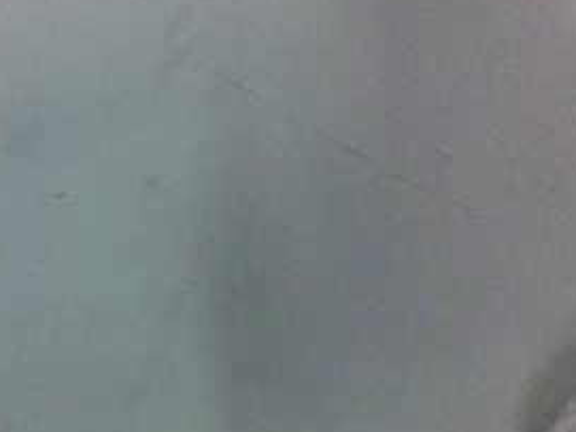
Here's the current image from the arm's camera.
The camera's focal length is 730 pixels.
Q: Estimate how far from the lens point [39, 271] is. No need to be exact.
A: About 7 in
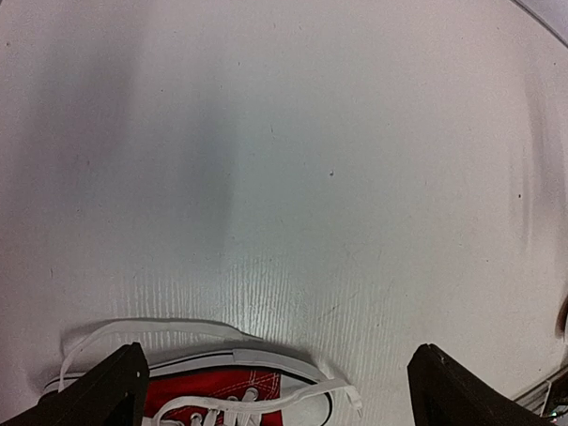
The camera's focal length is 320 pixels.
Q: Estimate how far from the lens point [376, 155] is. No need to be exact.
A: About 11 in
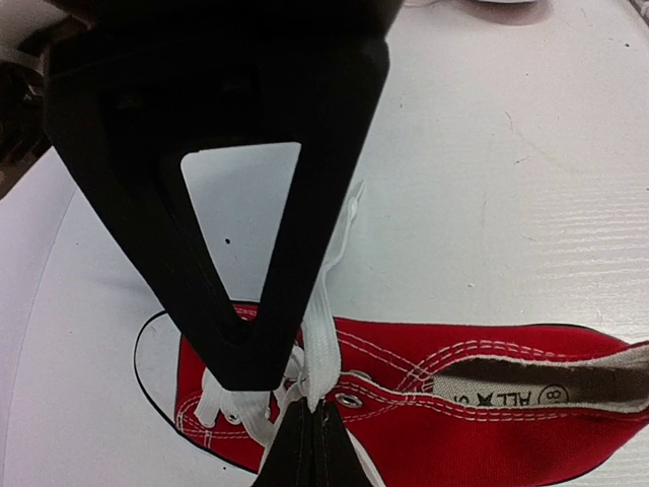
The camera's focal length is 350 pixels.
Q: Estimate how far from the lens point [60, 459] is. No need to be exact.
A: About 9 in
